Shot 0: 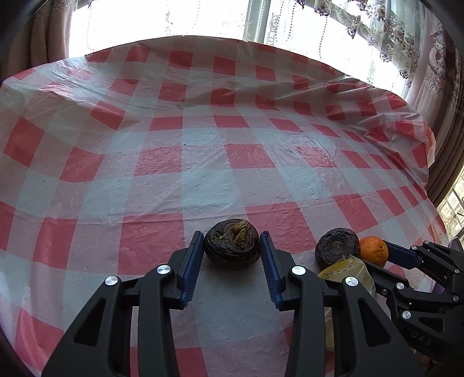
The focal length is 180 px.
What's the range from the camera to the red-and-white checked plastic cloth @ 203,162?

The red-and-white checked plastic cloth @ 203,162 sits about 20.4 centimeters away.

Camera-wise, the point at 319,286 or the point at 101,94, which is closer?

Closer: the point at 319,286

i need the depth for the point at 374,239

I'd estimate 11.6 centimeters.

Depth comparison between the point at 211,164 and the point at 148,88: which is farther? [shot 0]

The point at 148,88, it's more distant.

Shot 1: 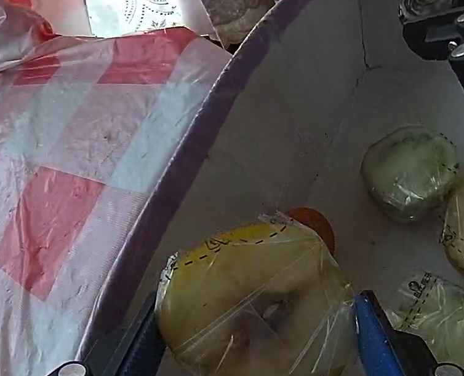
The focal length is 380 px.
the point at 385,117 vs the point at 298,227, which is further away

The point at 385,117 is the more distant one.

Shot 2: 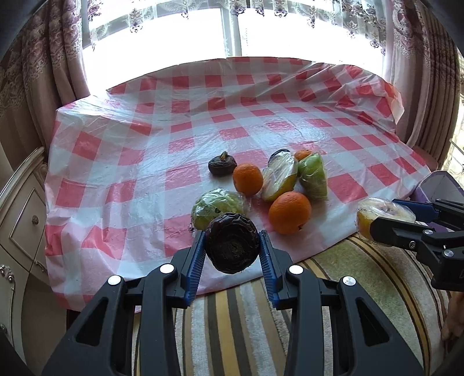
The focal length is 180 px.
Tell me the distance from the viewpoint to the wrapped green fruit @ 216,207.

It's roughly 17.4 centimeters from the lens.

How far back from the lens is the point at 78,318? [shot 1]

About 12.3 centimeters.

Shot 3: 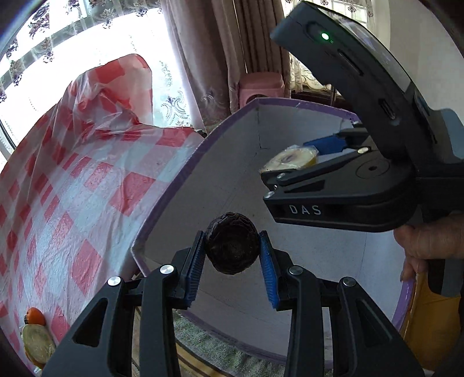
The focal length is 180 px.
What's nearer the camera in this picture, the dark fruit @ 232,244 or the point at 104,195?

The dark fruit @ 232,244 is the nearer one.

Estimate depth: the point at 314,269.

20.5 centimeters from the camera.

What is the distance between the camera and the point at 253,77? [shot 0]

It's roughly 38.6 centimeters from the lens.

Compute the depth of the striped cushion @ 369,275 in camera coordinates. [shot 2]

The depth is 11.4 centimeters.

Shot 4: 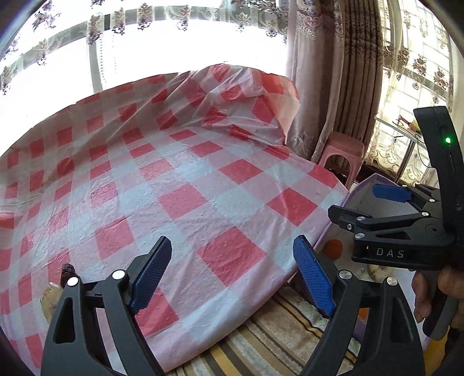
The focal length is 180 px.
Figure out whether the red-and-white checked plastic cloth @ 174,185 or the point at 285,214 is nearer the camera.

The point at 285,214 is closest.

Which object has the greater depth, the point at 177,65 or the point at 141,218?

the point at 177,65

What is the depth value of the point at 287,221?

21.7 centimeters from the camera.

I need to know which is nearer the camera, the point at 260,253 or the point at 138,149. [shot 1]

The point at 260,253, I think.

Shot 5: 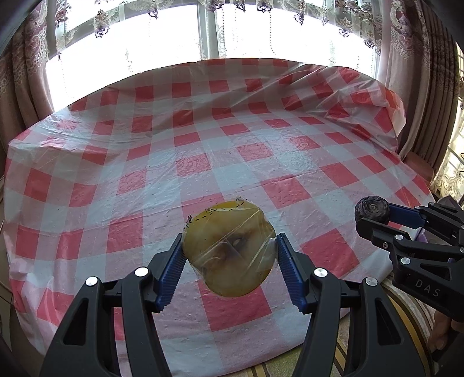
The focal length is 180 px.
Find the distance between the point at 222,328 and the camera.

The depth is 12.2 centimeters.

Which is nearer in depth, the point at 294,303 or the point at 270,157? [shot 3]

The point at 294,303 is nearer the lens.

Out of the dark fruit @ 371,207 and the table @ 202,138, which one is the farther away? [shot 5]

The table is the farther one.

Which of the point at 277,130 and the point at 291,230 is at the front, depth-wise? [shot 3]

Looks like the point at 291,230.

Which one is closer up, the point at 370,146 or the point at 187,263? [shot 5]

Pretty sure it's the point at 187,263.

